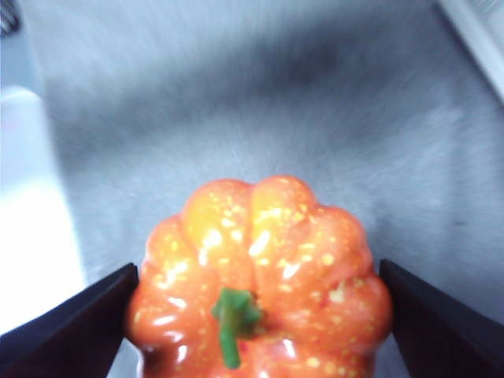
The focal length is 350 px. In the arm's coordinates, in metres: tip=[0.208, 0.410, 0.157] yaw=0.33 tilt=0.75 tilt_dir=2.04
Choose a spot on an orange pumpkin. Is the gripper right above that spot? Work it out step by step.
Orange pumpkin: at (279, 261)
Where the gripper would land: (261, 273)
Offset right in the picture ≈ 0.008 m
Offset up in the picture ≈ -0.002 m
Picture right, in the arm's axes = (cos(yaw), sin(yaw)) = (cos(0.33), sin(0.33)) = (0.946, 0.324)
Picture up, in the arm's axes = (-sin(yaw), cos(yaw)) = (-0.324, 0.946)
Move = offset right × picture right + offset up × picture up = 0.008 × (0.946, 0.324) + (-0.002) × (-0.324, 0.946) = (0.008, 0.001) m
Target = tip + move = (0.208, 0.410) + (0.008, 0.001) = (0.216, 0.411) m
Length of the move = √(0.008² + 0.001²) = 0.008 m
Lined up (within 0.02 m)? 0.008 < 0.02, so yes
